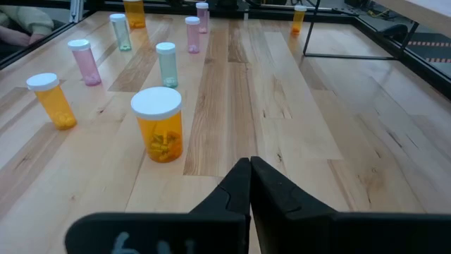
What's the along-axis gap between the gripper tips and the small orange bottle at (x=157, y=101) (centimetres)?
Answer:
10.5
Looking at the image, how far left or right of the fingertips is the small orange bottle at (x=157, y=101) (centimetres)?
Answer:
7.5 to the left
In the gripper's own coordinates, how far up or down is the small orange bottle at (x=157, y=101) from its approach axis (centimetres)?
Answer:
0.5 up
